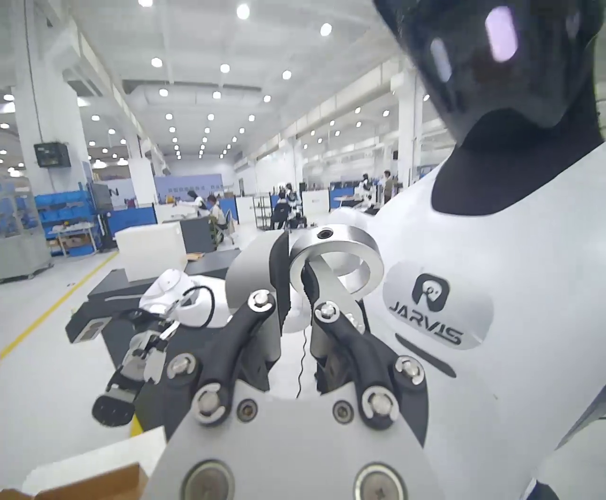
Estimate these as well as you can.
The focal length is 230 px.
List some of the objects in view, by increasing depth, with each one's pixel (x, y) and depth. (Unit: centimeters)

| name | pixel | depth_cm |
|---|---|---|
| white foam block | [146, 252] | 107.1 |
| blue storage bin | [71, 196] | 461.1 |
| blue storage bin | [64, 213] | 469.8 |
| office chair | [224, 230] | 483.2 |
| blue storage bin | [83, 211] | 484.8 |
| blue storage bin | [84, 249] | 526.5 |

